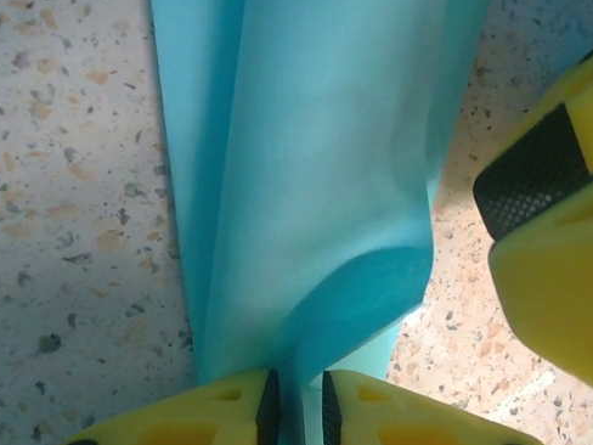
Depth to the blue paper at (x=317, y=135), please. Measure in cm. 8.9cm
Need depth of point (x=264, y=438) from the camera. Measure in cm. 7.6cm
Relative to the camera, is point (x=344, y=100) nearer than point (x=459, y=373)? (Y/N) Y
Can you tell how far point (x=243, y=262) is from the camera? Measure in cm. 8.7cm
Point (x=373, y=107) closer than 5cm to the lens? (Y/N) N
